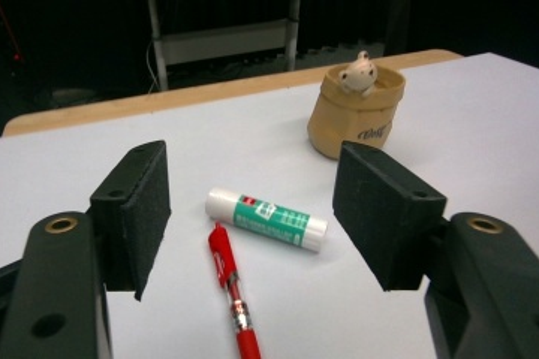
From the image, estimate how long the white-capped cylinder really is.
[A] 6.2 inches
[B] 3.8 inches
B

